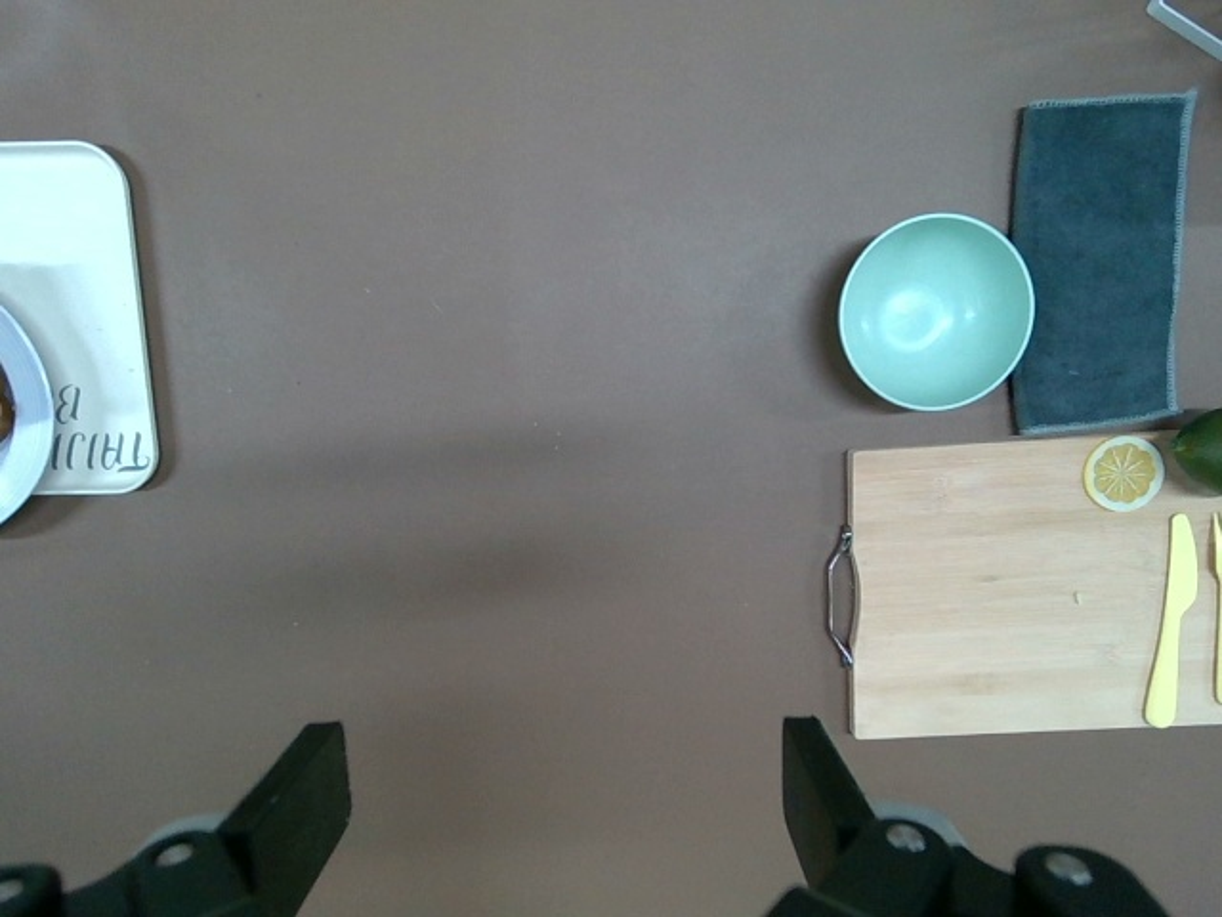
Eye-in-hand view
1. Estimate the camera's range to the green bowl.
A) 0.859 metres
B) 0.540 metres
B
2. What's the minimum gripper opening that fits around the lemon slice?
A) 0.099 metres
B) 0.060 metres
B
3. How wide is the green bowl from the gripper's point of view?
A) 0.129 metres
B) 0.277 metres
A
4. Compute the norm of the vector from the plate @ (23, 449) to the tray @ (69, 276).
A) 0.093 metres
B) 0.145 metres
B
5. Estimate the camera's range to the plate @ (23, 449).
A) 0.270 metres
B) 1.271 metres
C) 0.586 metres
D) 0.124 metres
C
